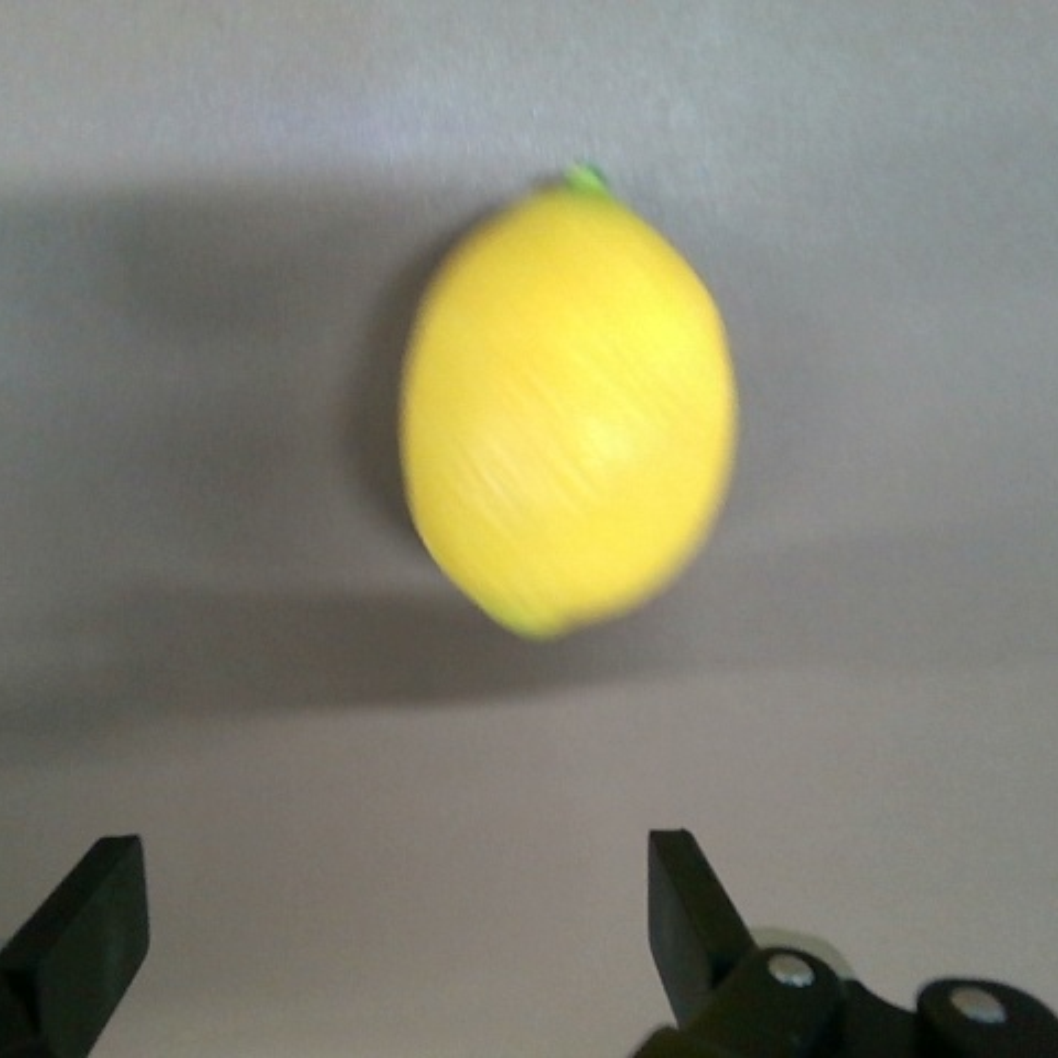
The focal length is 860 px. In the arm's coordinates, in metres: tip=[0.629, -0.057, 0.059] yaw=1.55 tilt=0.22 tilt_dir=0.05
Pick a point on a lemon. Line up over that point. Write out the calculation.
Lemon: at (569, 402)
Where the gripper would land: (406, 685)
Gap right in the picture: about 0.031 m
Gap up in the picture: about 0.084 m
Picture right, in the arm's axes = (cos(yaw), sin(yaw)) = (cos(1.55), sin(1.55)) = (0.021, 1.000)
Picture up, in the arm's axes = (-sin(yaw), cos(yaw)) = (-1.000, 0.021)
Move = gap right * picture right + gap up * picture up = 0.031 * (0.021, 1.000) + 0.084 * (-1.000, 0.021) = (-0.083, 0.033) m
Target = tip + move = (0.629, -0.057) + (-0.083, 0.033) = (0.546, -0.024) m
Distance to move = sqrt((-0.083)^2 + 0.033^2) = 0.089 m
Lined up already (within 0.02 m)? 0.089 >= 0.02, so no
